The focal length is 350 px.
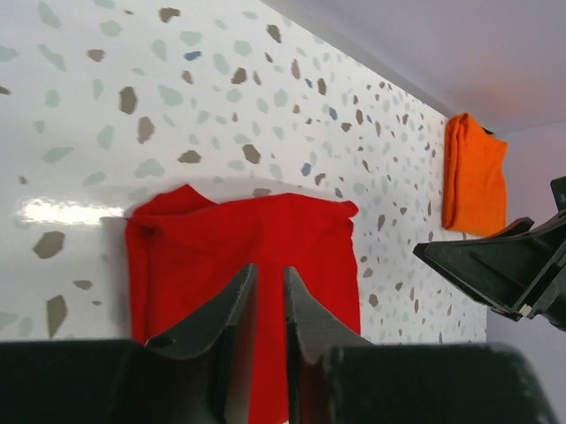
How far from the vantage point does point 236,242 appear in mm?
278

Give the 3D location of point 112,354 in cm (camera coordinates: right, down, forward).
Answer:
(-1.7, 1.3, 3.3)

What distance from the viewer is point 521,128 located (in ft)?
2.41

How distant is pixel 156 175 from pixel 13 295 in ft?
0.38

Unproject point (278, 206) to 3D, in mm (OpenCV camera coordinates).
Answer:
(-9, -8, 306)

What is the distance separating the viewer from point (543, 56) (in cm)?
44.5

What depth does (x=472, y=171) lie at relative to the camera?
0.60m

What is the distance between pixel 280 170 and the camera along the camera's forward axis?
0.34 metres

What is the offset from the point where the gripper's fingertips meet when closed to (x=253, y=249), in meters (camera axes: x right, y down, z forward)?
(-0.021, 0.004, 0.139)

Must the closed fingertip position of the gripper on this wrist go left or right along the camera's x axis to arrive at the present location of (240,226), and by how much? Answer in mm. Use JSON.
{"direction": "left", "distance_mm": 31}

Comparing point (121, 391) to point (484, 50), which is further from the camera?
point (484, 50)

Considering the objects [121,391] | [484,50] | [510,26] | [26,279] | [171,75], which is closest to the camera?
[121,391]

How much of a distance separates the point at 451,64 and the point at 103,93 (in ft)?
1.48

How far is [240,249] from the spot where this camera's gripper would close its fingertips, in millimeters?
136

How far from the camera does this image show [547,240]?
280mm

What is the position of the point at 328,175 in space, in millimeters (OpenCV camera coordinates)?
(45, -44, 389)

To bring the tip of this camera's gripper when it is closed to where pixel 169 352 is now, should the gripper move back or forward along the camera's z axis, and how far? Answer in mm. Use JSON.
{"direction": "back", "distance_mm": 85}

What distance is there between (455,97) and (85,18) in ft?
1.84

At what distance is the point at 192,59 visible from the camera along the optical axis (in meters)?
0.28

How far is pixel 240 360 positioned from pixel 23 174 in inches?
7.87

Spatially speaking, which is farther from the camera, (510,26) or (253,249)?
(510,26)

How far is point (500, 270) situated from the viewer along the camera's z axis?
28.9cm

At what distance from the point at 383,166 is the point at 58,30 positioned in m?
0.37

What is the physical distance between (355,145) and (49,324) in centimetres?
34.8

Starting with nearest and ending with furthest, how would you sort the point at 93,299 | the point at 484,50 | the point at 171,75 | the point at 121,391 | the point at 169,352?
the point at 121,391
the point at 169,352
the point at 93,299
the point at 171,75
the point at 484,50

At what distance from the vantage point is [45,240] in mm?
214

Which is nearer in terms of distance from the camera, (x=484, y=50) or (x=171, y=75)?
(x=171, y=75)
